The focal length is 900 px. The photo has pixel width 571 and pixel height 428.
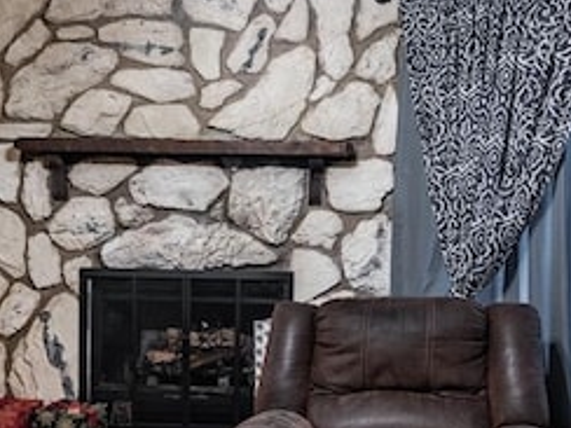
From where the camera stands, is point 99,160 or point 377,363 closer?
point 377,363

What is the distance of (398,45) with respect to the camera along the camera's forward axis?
400 cm

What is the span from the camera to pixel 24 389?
13.4 ft

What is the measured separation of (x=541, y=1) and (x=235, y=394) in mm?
2095

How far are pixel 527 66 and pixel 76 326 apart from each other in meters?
2.25

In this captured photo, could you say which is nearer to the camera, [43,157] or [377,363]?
[377,363]

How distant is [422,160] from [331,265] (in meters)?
0.62

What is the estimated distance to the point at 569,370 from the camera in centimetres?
341

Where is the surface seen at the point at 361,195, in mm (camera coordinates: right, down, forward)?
(338, -83, 4038)

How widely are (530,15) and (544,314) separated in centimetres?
115

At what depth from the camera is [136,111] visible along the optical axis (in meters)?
4.08

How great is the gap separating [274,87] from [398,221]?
815 millimetres

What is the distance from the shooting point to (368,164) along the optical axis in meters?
4.04

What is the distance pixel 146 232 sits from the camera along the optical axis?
13.3 ft

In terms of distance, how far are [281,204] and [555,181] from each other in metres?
1.20

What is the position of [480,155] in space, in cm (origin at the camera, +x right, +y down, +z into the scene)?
(78, -23, 361)

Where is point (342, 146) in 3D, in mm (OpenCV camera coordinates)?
(246, -293, 3910)

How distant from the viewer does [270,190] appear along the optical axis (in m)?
4.05

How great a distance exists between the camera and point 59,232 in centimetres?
409

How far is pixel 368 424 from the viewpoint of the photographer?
3030 mm

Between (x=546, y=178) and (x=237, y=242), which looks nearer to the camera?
(x=546, y=178)
